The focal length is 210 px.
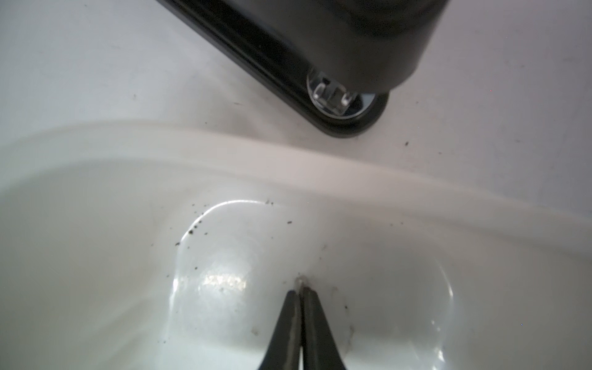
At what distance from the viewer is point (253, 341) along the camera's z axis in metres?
0.10

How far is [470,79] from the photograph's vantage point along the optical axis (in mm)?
91

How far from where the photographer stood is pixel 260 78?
8.8 cm

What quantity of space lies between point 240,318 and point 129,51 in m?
0.12

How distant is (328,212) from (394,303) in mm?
50

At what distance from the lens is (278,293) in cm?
9.7

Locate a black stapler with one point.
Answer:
(320, 80)

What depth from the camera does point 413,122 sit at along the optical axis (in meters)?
0.09

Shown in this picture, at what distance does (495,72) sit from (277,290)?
13.3cm

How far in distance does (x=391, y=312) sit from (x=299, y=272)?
0.05m

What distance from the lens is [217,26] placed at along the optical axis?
8.6cm

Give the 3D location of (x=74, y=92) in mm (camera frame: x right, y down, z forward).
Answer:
(-101, -39, 95)

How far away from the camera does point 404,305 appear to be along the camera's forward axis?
0.315 feet

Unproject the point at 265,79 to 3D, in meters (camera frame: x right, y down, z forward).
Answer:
(-0.013, -0.041, 0.088)

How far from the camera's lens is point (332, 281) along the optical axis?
96mm
